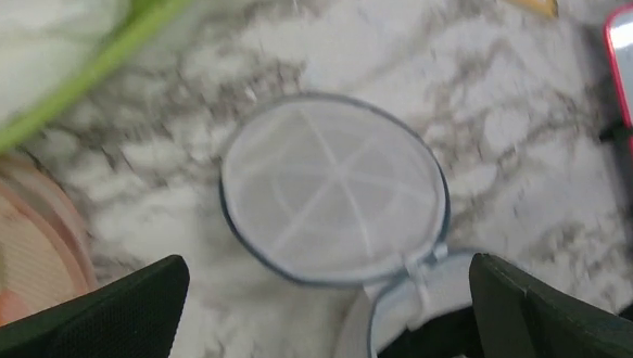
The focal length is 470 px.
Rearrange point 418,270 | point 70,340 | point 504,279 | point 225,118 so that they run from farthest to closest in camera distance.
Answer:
point 225,118 > point 418,270 > point 504,279 > point 70,340

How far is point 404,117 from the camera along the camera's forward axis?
42.1 centimetres

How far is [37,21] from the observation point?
10.65 inches

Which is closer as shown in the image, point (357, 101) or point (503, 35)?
point (357, 101)

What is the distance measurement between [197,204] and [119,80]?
3.80 inches

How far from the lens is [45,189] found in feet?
0.912

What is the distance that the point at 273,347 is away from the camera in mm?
346

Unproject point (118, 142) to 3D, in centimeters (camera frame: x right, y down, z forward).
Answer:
(-13.0, -2.4, 32.3)

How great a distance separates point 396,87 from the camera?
0.421 meters

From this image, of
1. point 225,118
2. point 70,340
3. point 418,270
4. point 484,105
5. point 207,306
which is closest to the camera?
point 70,340

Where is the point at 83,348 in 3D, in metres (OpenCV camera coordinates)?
(-0.045, 0.033, 0.091)

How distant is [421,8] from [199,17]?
20.9 cm

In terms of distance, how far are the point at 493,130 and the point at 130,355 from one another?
42.7cm

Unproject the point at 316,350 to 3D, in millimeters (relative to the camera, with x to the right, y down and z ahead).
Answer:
(0, 134, 360)

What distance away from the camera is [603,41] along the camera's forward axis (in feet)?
1.826

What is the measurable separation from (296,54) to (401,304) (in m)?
0.211

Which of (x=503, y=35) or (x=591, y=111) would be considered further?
(x=591, y=111)

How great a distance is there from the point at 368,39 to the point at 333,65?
4.5 centimetres

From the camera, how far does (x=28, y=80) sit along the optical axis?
268 mm

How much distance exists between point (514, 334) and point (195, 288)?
0.261m

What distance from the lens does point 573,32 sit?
0.536 meters

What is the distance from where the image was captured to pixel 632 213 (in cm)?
54.5
